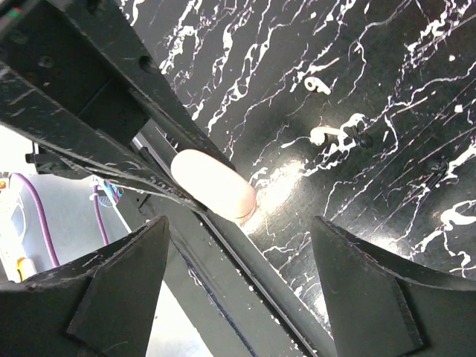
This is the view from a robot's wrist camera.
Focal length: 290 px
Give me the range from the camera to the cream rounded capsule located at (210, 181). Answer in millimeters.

153

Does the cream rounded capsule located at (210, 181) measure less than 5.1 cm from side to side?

Yes

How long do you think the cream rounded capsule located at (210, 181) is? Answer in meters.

0.05

